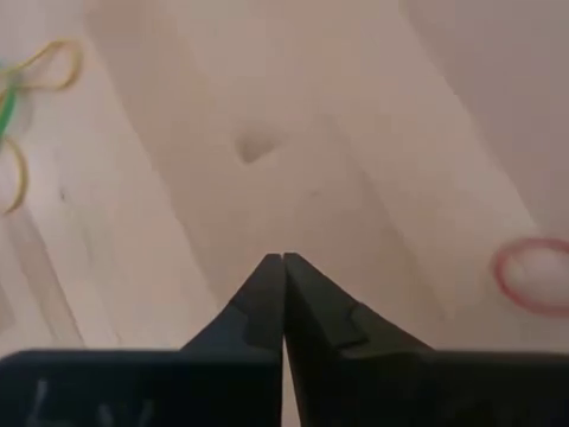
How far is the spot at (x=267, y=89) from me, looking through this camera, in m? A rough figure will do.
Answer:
roughly 0.19 m
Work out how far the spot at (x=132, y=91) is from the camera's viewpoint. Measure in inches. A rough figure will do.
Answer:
roughly 8 in
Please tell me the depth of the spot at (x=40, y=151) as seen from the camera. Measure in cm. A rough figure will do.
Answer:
roughly 23 cm
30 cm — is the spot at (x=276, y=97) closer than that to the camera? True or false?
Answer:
true
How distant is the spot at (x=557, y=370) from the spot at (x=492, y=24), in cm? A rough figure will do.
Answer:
roughly 16 cm
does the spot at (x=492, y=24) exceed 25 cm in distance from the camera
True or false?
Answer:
false
